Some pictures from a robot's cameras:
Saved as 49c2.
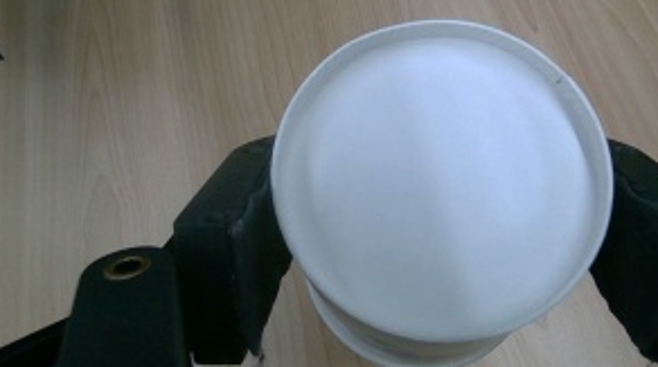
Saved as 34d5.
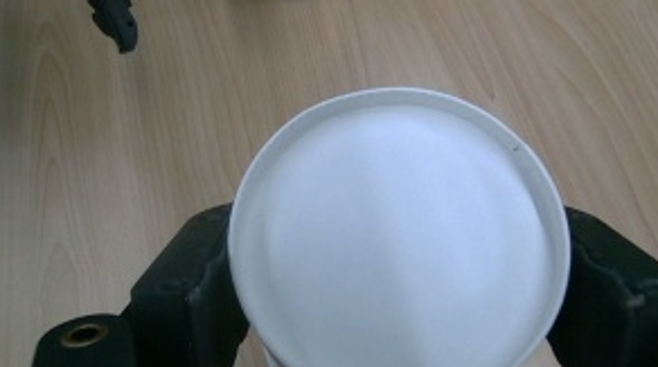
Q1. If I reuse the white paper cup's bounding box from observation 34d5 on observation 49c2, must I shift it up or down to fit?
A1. up

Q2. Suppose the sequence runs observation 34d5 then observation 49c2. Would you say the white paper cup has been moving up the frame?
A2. yes

